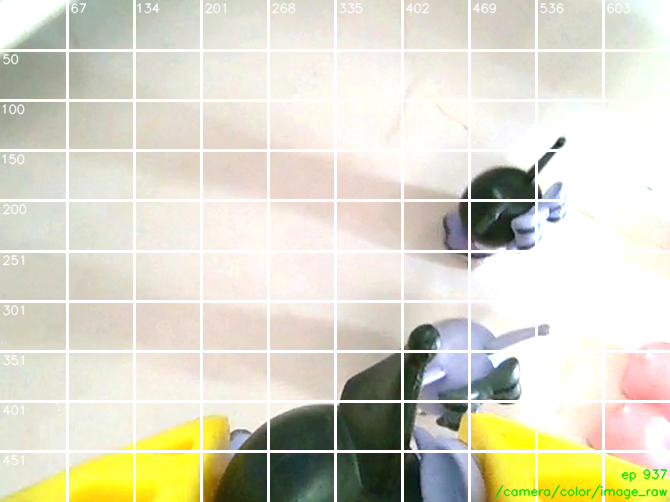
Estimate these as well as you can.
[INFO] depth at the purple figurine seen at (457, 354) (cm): 18
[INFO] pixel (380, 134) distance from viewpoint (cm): 26
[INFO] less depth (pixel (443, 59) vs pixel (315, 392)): pixel (315, 392)
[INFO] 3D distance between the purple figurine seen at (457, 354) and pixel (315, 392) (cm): 6
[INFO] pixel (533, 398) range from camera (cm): 23
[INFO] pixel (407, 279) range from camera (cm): 24
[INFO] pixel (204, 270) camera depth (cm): 22
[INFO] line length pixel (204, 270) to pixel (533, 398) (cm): 15
